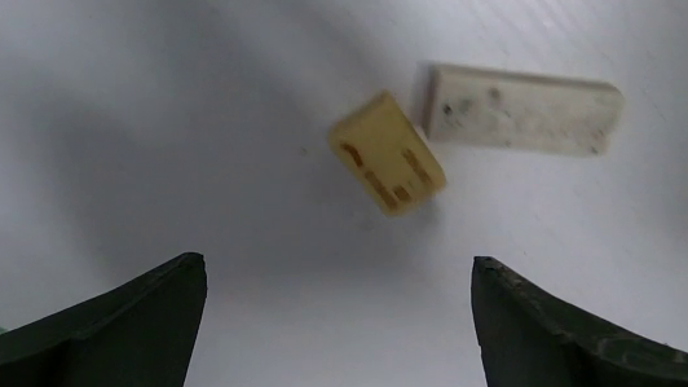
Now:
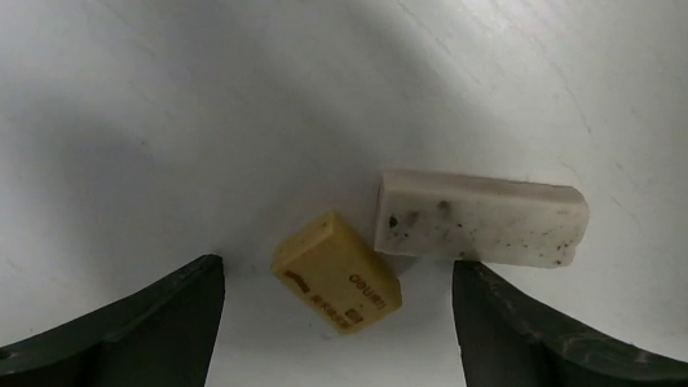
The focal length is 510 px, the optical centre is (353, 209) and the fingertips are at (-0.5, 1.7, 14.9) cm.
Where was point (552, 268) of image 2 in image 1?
[589, 157]
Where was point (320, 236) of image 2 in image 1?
[374, 111]
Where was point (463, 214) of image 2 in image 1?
[511, 102]
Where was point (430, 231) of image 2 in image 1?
[480, 119]
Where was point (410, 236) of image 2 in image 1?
[462, 124]
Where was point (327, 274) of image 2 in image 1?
[380, 149]
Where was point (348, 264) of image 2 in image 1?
[401, 140]
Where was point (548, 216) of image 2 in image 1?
[587, 103]
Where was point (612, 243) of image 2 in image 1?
[640, 138]
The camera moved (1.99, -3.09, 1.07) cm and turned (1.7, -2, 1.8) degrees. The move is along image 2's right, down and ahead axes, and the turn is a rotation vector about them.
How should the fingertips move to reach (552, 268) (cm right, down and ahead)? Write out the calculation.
Same point in image 1: (589, 157)
Lens distortion: small
Corrected for the turn = (589, 157) rotated by (-1.7, 2, -1.8) degrees = (609, 164)
Disparity in y = 164 − 268 = -104 px
Pixels from centre = 164 − 209 = -45 px
Depth = (focal length × move down − pixels from centre × move ahead) / disparity = (510 × (-3.09) − (-45) × 1.07) / (-104) = (-1575.9 − (-48.15)) / (-104) = -1527.75 / (-104) = 14.7 cm
Right of the camera = (x − centre x) × depth / focal length = (552 − 353) × 14.7 / 510 = 5.7 cm
Down from the camera = (y − centre y) × depth / focal length = (268 − 209) × 14.7 / 510 = 1.7 cm
Offset = (right, down, depth) − fingertips = (5.7, 1.7, 14.7) − (-0.5, 1.7, 14.9) = (6.2, 0.0, -0.2) cm
Between the fingers? no
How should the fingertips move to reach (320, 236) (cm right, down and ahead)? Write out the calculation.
Same point in image 1: (374, 111)
Lens distortion: small
Corrected for the turn = (374, 111) rotated by (-1.7, 2, -1.8) degrees = (389, 126)
Disparity in y = 126 − 236 = -110 px
Pixels from centre = 126 − 209 = -83 px
Depth = (focal length × move down − pixels from centre × move ahead) / disparity = (510 × (-3.09) − (-83) × 1.07) / (-110) = (-1575.9 − (-88.81)) / (-110) = -1487.09 / (-110) = 13.5 cm
Right of the camera = (x − centre x) × depth / focal length = (320 − 353) × 13.5 / 510 = -0.9 cm
Down from the camera = (y − centre y) × depth / focal length = (236 − 209) × 13.5 / 510 = 0.7 cm
Offset = (right, down, depth) − fingertips = (-0.9, 0.7, 13.5) − (-0.5, 1.7, 14.9) = (-0.4, -1.0, -1.4) cm
Between the fingers? maybe
